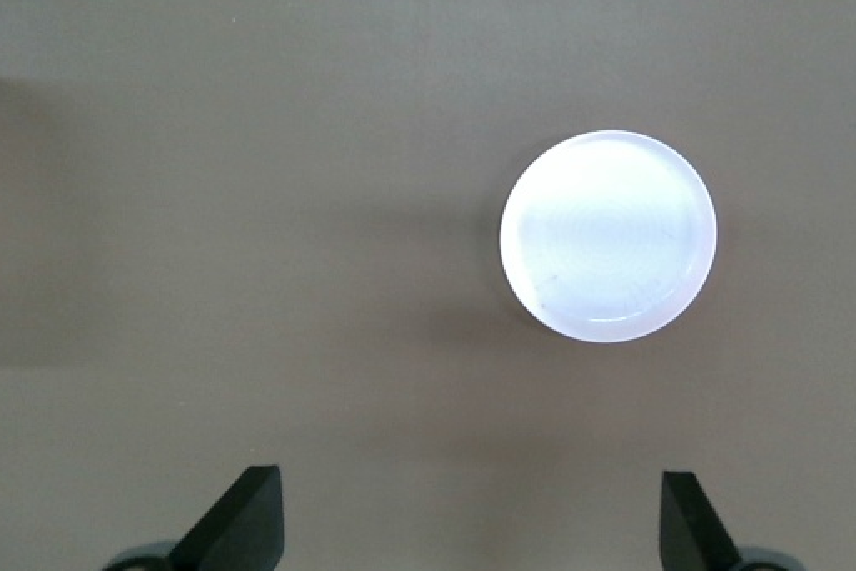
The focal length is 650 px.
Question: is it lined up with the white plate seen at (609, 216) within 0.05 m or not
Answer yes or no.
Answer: No

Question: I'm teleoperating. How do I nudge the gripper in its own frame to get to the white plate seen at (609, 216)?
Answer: Right: 0.093 m, up: 0.044 m, forward: 0.406 m

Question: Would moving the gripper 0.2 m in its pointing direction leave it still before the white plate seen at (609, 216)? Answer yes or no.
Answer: Yes

